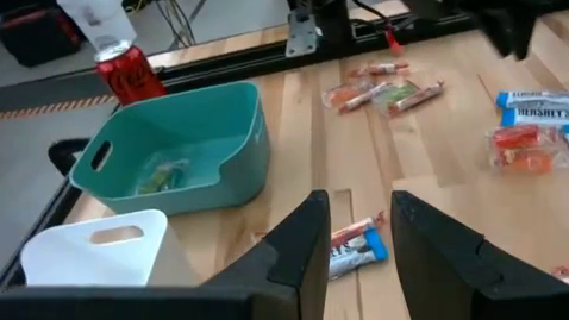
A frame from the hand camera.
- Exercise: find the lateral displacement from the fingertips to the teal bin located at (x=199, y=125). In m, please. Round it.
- left: 0.18 m
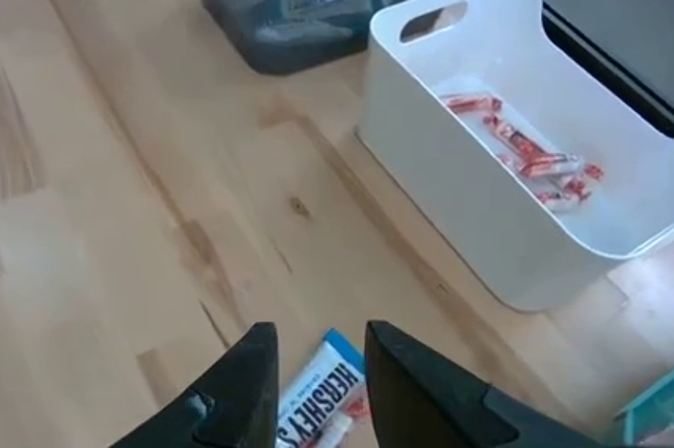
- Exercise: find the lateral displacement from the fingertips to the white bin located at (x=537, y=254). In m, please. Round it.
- right: 0.12 m
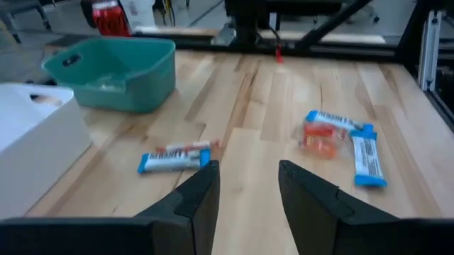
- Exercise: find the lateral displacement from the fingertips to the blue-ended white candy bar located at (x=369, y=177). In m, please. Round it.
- right: 0.15 m
